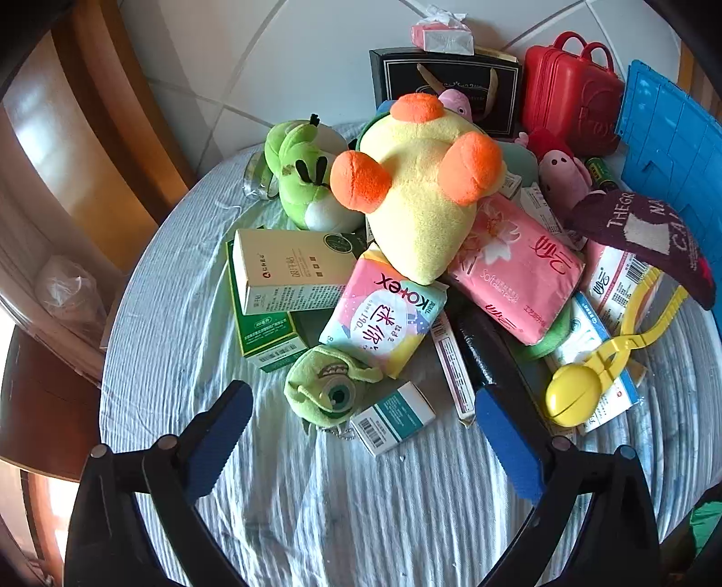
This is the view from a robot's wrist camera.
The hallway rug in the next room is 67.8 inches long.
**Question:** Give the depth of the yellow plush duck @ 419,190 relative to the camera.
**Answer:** roughly 156 mm

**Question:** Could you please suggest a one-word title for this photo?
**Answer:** Clutter

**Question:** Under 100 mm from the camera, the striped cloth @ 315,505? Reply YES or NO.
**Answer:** NO

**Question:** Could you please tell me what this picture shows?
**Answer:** Two gripper jaws reach toward a table piled with plush toys, boxes, packages and other household items.

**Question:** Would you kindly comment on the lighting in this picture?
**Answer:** The scene is lit well enough to see the objects clearly, with brighter light coming in at the lower left.

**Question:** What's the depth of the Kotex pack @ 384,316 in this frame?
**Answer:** roughly 207 mm

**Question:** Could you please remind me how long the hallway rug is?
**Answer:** 67.8 inches

